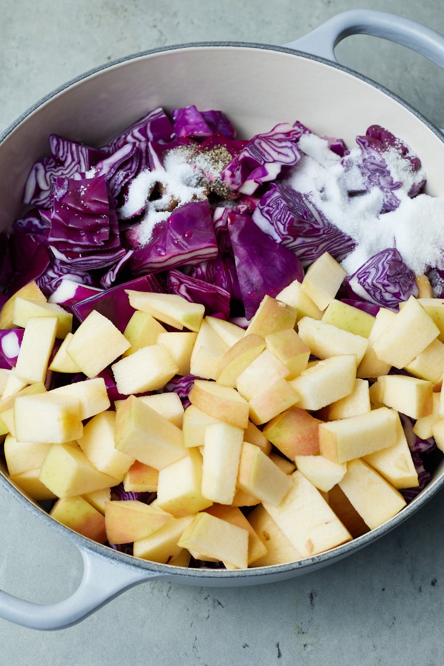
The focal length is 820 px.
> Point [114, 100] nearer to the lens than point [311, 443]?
no
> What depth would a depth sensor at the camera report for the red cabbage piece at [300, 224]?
45.9 centimetres
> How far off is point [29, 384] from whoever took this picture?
43.1 centimetres
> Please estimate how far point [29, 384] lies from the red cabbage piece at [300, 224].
17.1 centimetres
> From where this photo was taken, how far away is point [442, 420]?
41.1 centimetres
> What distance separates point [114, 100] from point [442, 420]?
26.3 centimetres
